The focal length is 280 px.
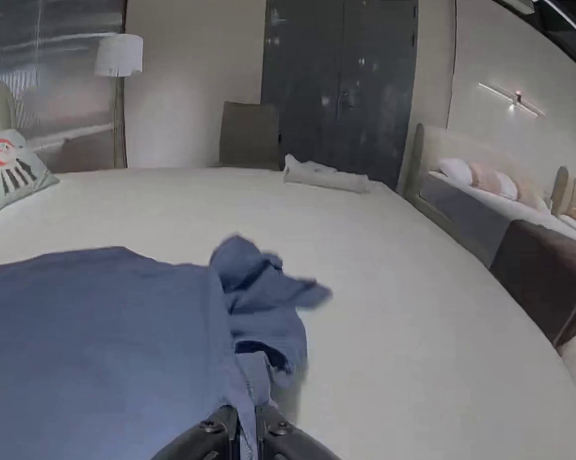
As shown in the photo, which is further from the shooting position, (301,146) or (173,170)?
(301,146)

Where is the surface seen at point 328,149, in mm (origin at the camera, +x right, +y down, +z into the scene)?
(405, -803, 2729)

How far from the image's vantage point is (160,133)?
247.7 centimetres

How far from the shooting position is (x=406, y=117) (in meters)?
2.629

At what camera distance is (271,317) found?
11.05 inches

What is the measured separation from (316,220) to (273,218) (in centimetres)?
10.0

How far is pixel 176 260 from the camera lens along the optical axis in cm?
40.9

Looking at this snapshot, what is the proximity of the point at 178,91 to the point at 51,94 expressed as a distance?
47.18 inches

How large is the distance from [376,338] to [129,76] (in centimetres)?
304.8

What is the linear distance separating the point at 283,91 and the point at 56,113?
191.3 centimetres

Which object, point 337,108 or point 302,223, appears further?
point 337,108

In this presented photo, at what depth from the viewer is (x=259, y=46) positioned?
7.620 ft

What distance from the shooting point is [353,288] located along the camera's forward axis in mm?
392

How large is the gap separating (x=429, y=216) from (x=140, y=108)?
2858 millimetres

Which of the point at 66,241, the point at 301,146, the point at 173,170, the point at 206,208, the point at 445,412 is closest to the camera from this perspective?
the point at 445,412

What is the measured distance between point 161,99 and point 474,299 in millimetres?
2838

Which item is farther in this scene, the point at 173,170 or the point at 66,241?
the point at 173,170

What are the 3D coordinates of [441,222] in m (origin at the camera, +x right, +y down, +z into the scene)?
(1.265, -0.111, 2.150)

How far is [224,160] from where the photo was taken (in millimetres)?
1810

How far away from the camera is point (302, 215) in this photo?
0.670m

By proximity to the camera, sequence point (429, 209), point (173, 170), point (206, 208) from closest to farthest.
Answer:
1. point (206, 208)
2. point (173, 170)
3. point (429, 209)

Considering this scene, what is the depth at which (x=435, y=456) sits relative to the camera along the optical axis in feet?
0.529

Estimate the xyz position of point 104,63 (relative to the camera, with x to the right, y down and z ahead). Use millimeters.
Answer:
(-1279, -1334, 1600)
